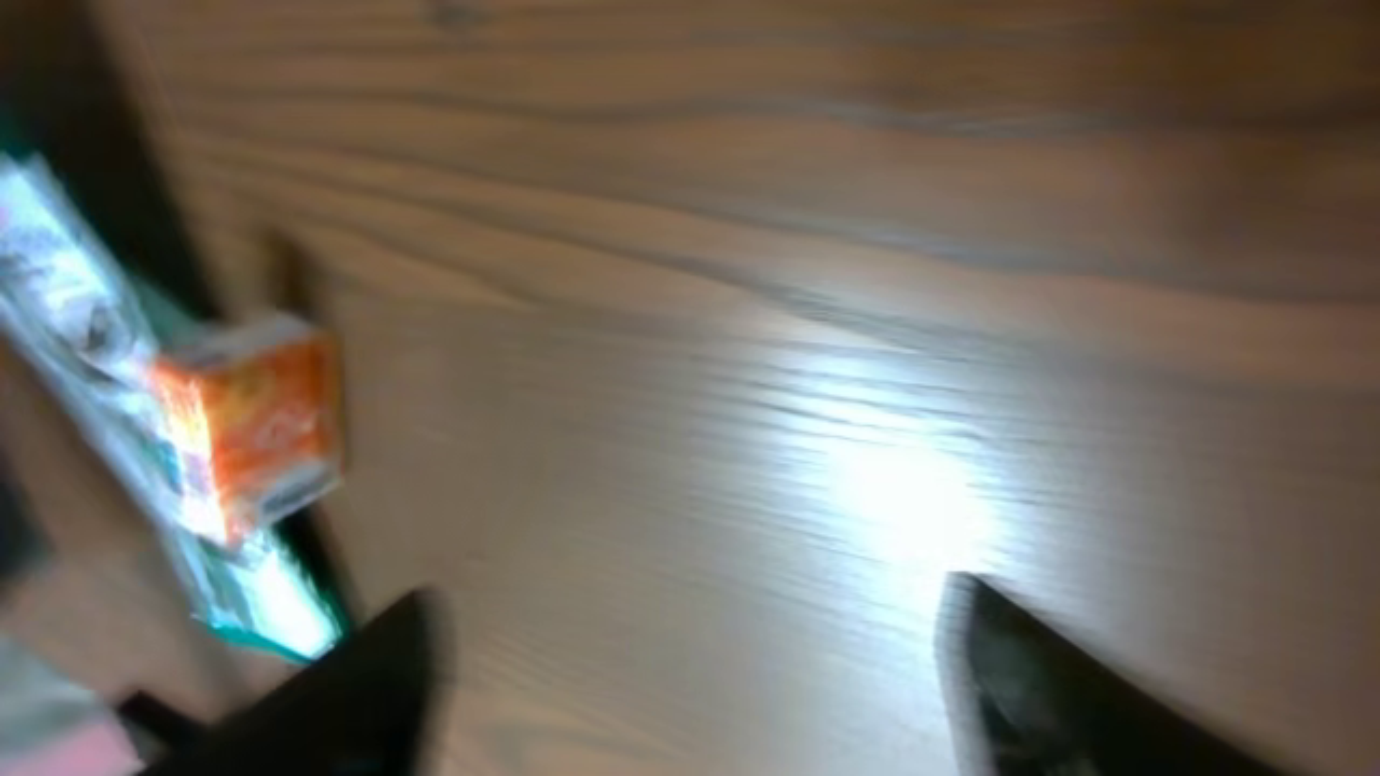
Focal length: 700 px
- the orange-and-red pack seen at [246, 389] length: 0.075 m
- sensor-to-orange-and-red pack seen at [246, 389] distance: 0.235 m
